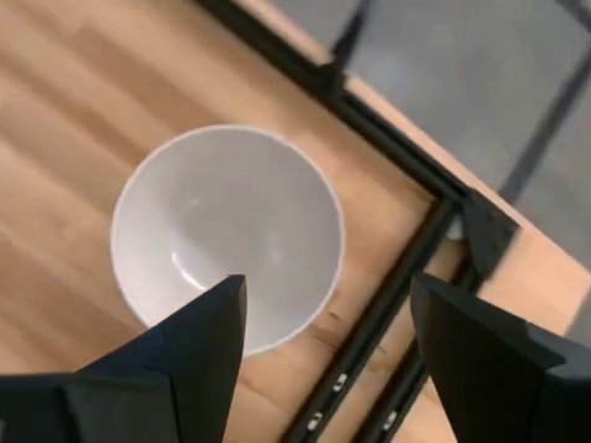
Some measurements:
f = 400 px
**distance camera the spot at pixel column 286, row 37
Use a full sentence.**
The spot at pixel column 286, row 37 sits 0.356 m from the camera.

**Depth of the spot at pixel column 70, row 257 from the viewer? Use a full sentence.**
The camera is separated from the spot at pixel column 70, row 257 by 0.309 m.

**closer to camera: the spot at pixel column 193, row 163 or the spot at pixel column 434, row 185? Use a full sentence.**
Between the spot at pixel column 193, row 163 and the spot at pixel column 434, row 185, the one closer to the camera is the spot at pixel column 193, row 163.

